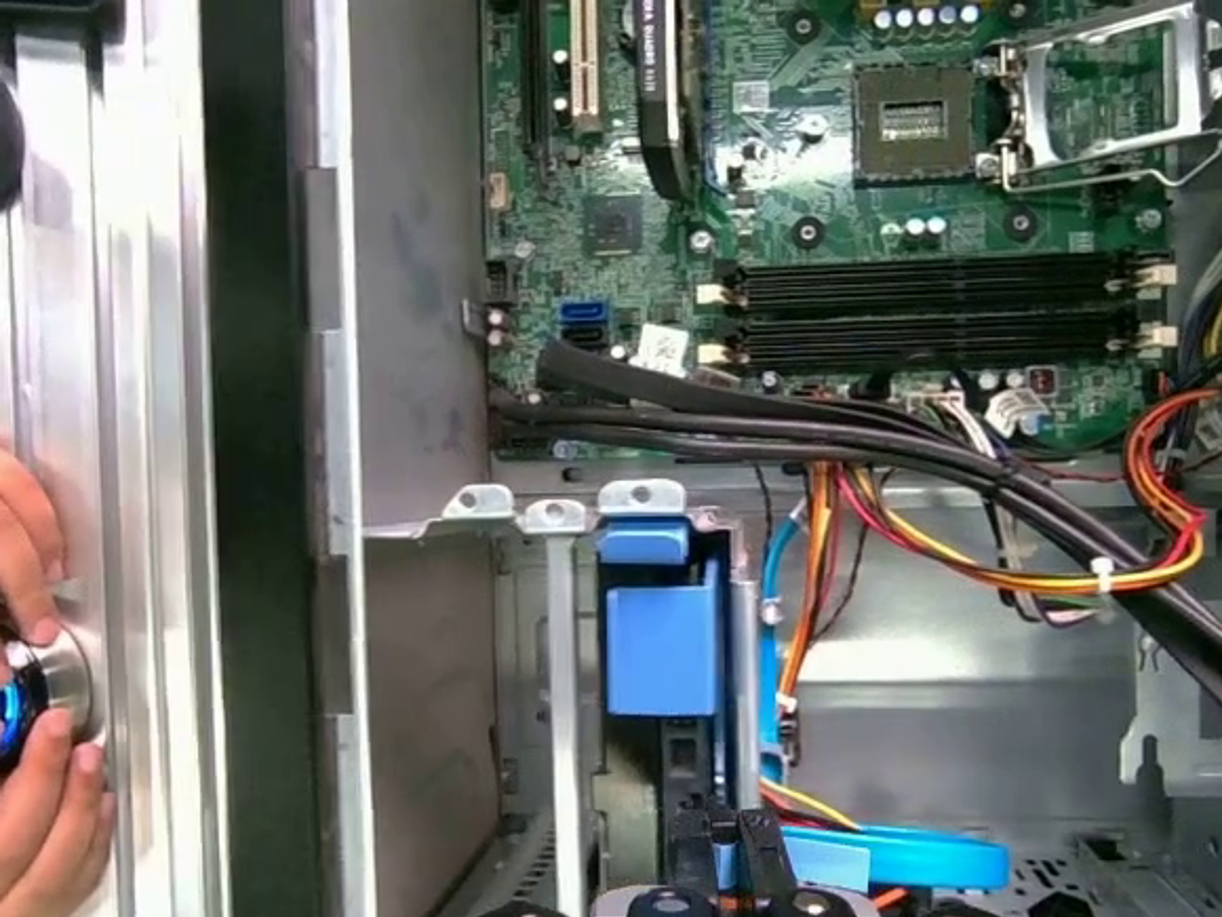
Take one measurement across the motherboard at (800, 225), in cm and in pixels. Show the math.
True size ≈ 24.5 cm
Opposite edges: (487, 225), (1168, 225)
Size in pixels = 1168 - 487 = 681 px
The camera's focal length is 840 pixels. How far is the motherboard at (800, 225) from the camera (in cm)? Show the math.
Depth = focal length * true size / size in pixels = 840 * 24.5 / 681 = 30.2 cm
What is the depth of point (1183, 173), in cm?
28.1
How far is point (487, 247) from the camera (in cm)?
31.5
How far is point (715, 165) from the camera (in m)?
0.305
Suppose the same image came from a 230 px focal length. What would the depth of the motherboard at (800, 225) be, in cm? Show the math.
Depth = focal length * true size / size in pixels = 230 * 24.5 / 681 = 8.3 cm
